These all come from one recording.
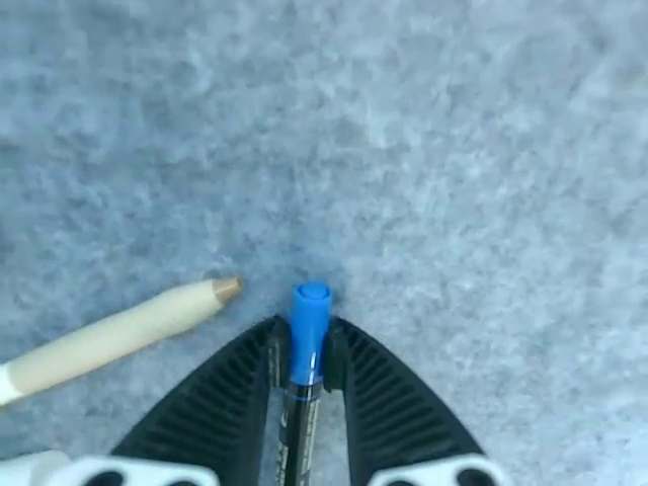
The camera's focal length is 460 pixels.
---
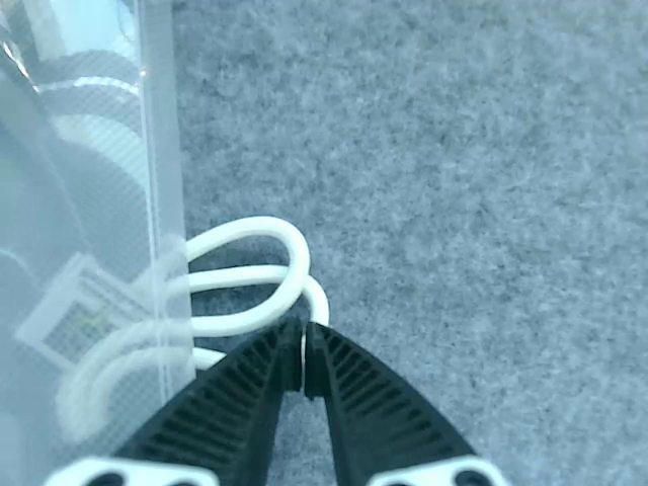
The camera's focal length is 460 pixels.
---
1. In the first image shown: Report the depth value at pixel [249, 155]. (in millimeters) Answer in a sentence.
It's 98mm away.
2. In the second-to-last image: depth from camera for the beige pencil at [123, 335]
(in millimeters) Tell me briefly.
Depth: 113mm.
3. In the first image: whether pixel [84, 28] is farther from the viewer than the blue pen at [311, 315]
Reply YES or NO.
NO
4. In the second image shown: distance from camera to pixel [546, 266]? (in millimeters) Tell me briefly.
Looks like 145mm.
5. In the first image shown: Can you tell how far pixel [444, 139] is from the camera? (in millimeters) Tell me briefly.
Looks like 97mm.
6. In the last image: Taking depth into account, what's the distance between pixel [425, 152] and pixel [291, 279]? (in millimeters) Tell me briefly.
~60mm
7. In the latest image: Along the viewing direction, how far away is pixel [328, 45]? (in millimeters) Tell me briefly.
Estimated at 151mm.
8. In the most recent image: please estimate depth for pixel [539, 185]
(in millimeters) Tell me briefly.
Roughly 149mm.
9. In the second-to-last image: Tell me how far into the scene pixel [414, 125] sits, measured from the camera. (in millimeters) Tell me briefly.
Roughly 95mm from the viewpoint.
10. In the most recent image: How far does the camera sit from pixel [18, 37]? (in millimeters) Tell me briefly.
About 131mm.
